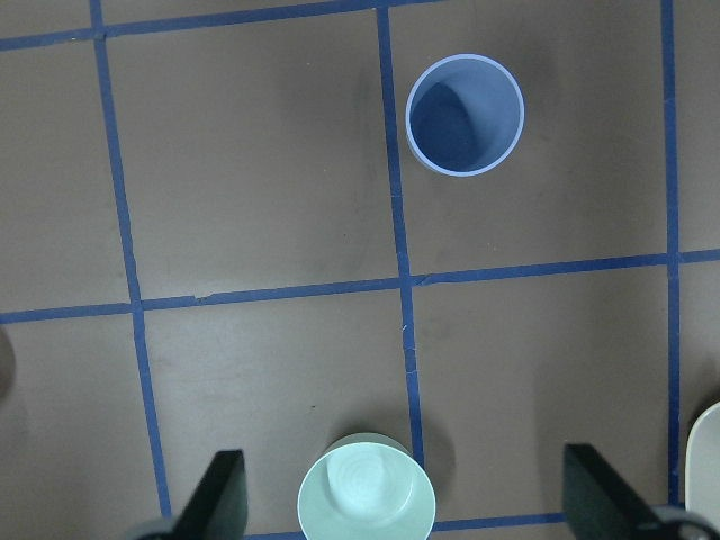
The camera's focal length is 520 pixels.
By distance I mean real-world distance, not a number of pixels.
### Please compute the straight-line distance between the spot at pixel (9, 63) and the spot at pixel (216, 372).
Approximately 13 inches

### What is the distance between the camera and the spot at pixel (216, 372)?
Approximately 19 inches

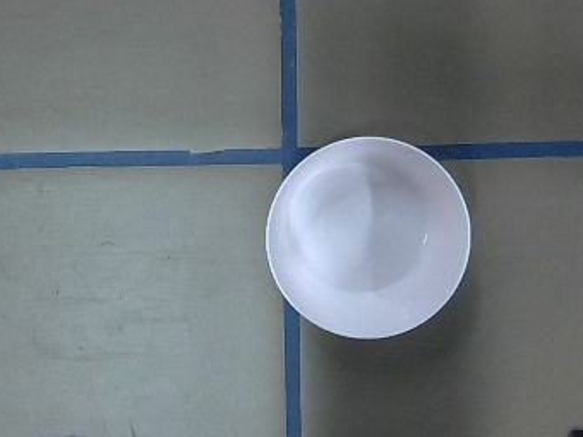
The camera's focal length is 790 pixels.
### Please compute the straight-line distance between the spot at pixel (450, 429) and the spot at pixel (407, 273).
Approximately 4 inches

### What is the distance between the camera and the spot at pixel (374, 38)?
Approximately 19 inches

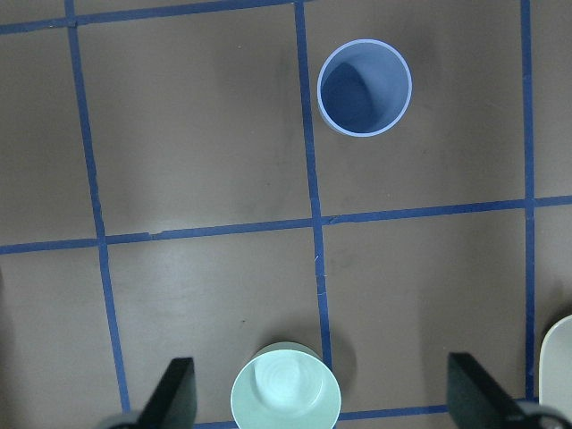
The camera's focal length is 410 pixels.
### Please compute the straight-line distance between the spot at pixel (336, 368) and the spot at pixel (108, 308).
Approximately 11 inches

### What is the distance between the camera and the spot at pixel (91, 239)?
Approximately 18 inches

